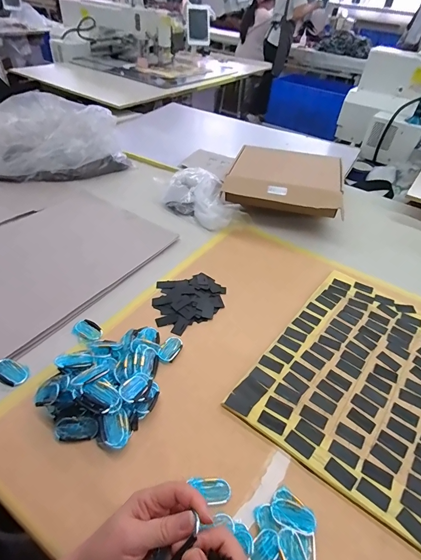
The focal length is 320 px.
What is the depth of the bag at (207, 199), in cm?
94.0
